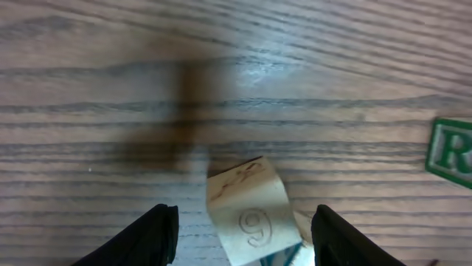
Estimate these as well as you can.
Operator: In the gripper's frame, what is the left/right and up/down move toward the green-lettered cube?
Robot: right 10.4 centimeters / up 1.4 centimeters
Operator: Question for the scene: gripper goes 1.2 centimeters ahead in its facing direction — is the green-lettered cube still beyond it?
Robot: yes
